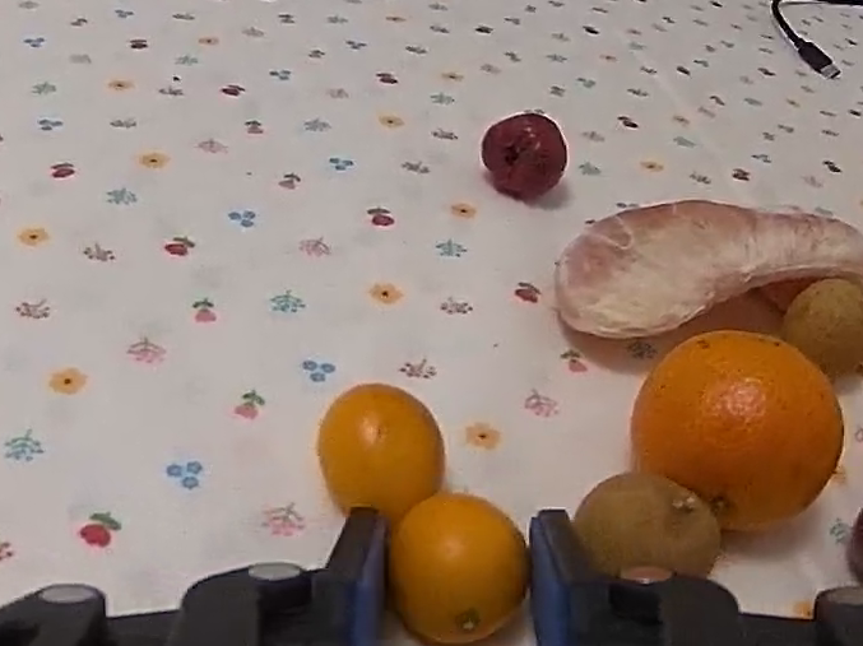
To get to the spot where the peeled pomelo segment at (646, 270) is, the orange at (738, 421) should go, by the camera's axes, 0.008 m left, 0.030 m up and 0.053 m forward.
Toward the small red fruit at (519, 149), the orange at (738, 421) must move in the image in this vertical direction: up.
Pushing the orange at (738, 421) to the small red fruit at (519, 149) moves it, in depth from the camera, farther
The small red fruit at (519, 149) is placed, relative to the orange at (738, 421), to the left in this shot.
